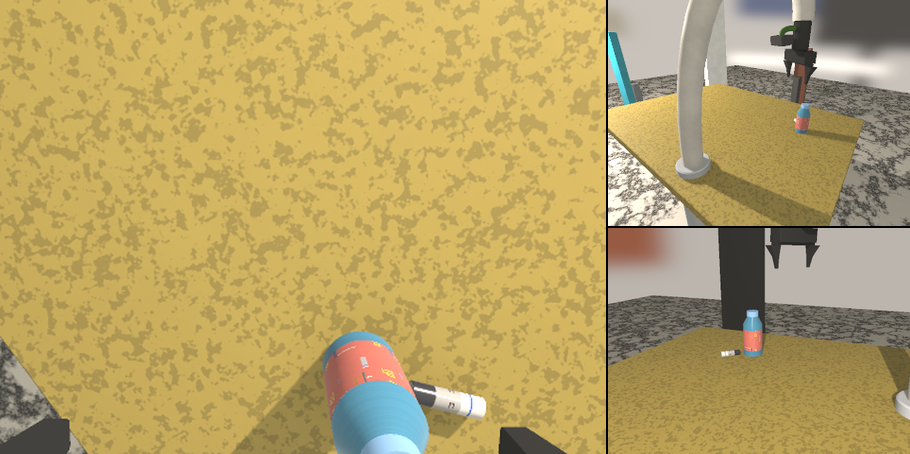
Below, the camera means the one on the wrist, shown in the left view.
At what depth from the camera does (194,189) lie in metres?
0.317

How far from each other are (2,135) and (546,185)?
340 millimetres

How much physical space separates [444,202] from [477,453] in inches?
7.05

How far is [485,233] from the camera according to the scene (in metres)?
0.329

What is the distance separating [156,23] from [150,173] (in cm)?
9.0

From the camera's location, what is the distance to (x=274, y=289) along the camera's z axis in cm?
33.1

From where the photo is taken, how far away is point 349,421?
255 millimetres

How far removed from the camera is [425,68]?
1.015 feet

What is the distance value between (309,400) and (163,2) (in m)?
0.270

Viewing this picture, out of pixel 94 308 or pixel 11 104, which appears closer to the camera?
pixel 11 104

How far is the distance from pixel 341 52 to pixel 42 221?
0.215 m

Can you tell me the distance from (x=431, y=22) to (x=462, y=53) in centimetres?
2.7

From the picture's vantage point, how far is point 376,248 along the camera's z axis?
1.078ft

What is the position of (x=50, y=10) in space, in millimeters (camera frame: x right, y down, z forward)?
(-150, -129, 295)

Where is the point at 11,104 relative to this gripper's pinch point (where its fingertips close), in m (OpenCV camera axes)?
(-0.175, -0.118, 0.199)

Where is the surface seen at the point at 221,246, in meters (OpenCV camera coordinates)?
(-0.053, 0.013, 0.325)

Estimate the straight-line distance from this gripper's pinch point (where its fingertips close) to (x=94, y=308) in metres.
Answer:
0.261

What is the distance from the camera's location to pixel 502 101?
0.314m

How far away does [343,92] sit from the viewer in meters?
0.310

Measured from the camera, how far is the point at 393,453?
0.227 m

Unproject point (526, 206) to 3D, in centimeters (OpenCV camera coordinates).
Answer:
(14.1, -1.3, 32.7)
